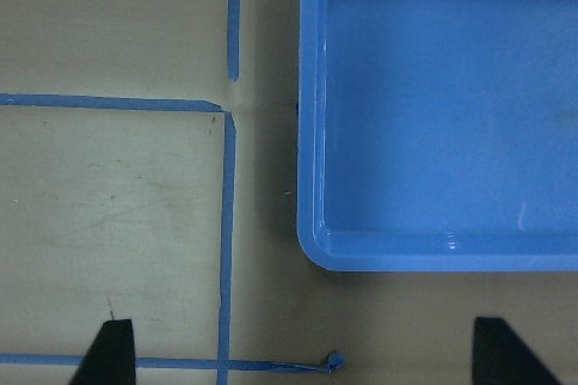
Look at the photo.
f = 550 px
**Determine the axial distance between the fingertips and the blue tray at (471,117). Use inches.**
12.8

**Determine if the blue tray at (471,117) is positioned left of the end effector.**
Nope.

